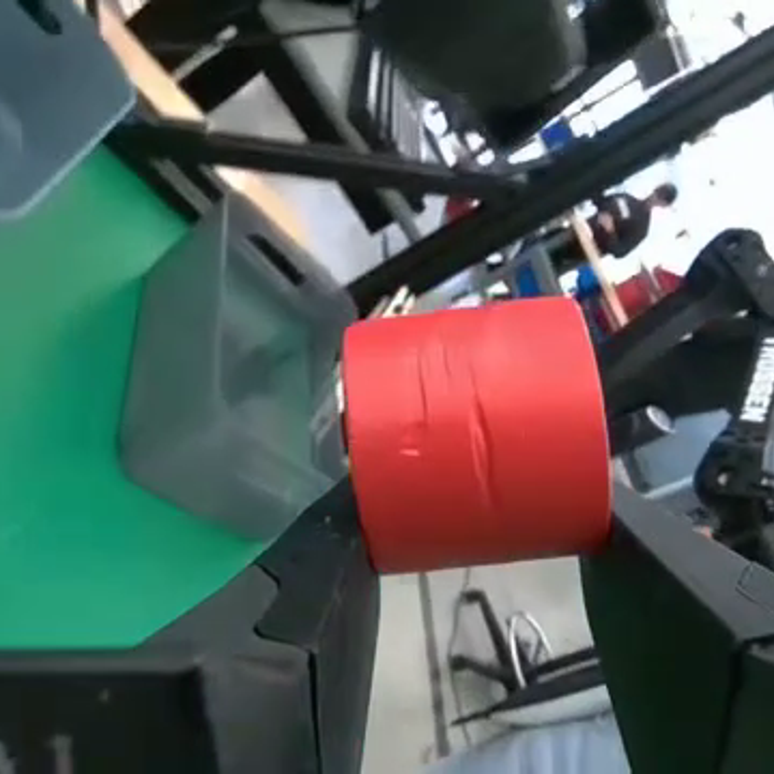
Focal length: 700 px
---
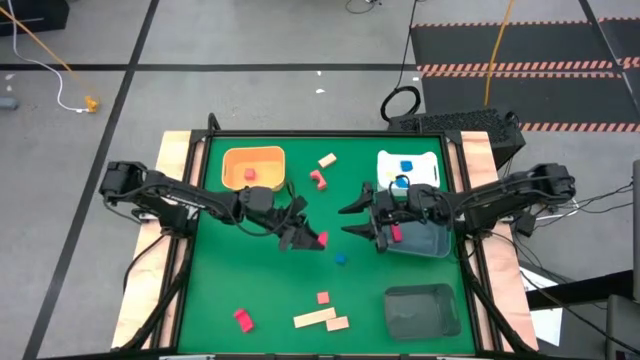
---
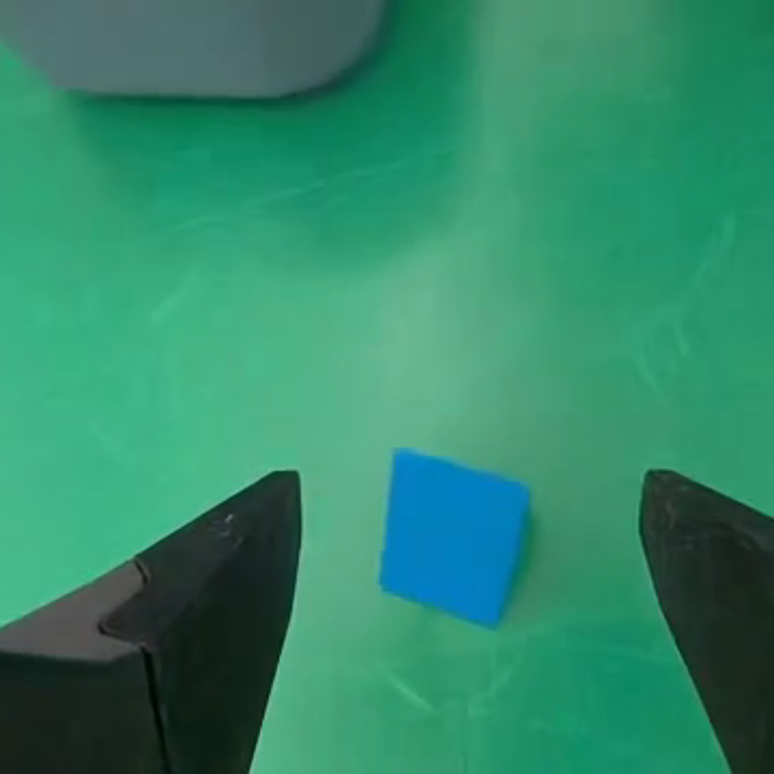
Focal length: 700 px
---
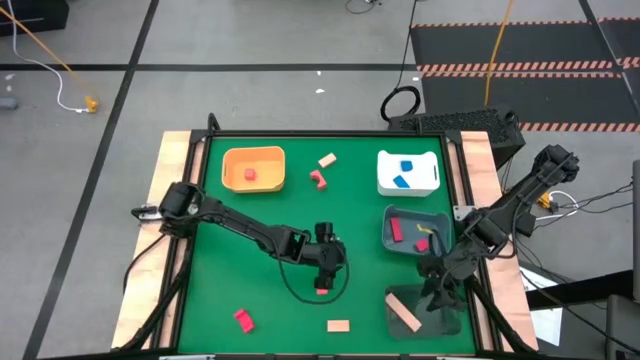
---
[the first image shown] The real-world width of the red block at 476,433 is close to 31 millimetres.
